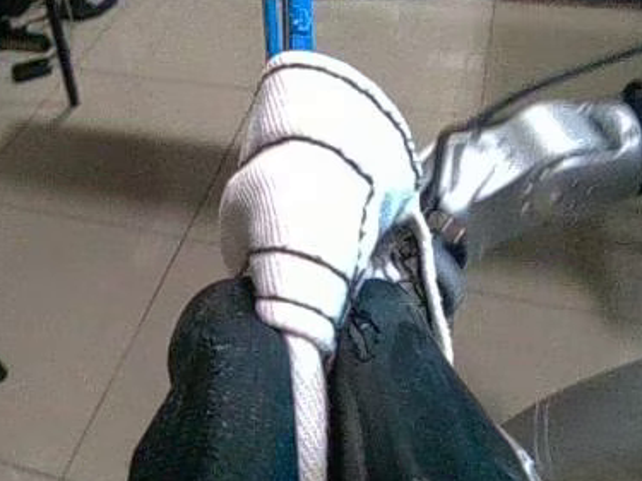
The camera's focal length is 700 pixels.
What is the distance between the camera and the point at column 264, row 288? In centimetres, please. Just the number.
7.7
camera to the point at column 535, row 173 distance pls
In centimetres, please. Just the number.
35.8
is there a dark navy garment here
no
Does this frame include the white fabric?
yes
